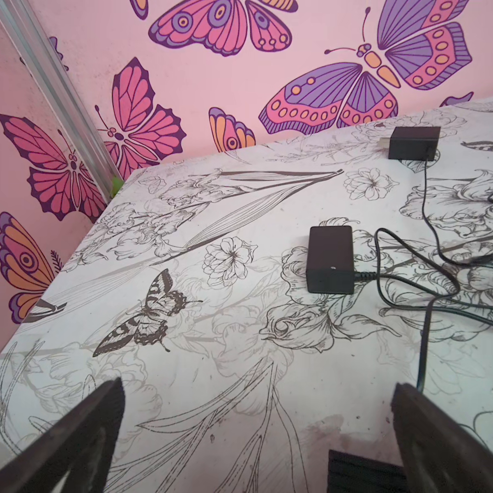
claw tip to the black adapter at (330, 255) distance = 13.6 centimeters
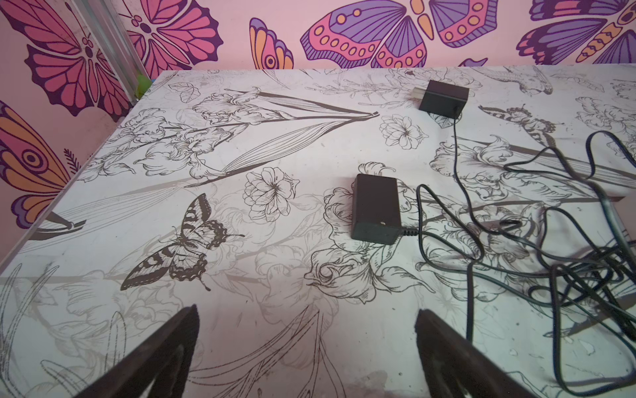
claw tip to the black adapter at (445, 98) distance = 30.1 centimeters
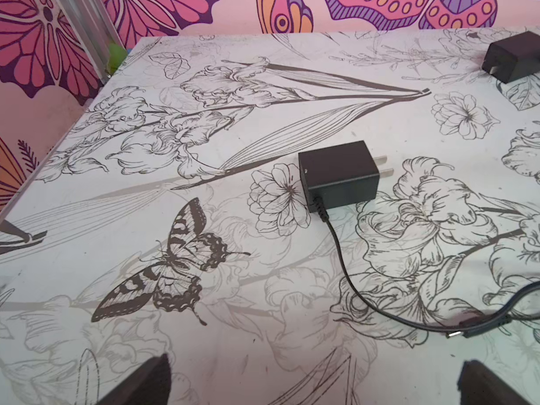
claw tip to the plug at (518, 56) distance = 32.1 centimeters
